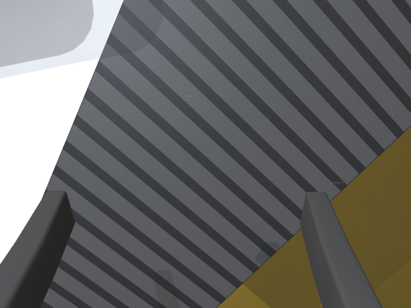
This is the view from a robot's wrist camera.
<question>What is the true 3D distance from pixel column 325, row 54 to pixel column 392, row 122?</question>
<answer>roughly 7.1 cm</answer>
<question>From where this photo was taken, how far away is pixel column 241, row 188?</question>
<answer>About 27.9 cm from the camera.</answer>
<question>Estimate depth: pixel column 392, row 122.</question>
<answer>Its depth is about 27.5 cm.</answer>
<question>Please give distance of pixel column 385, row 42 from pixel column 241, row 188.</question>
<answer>Straight line: 13.7 cm.</answer>
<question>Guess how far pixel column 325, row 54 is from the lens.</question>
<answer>Its depth is about 25.7 cm.</answer>
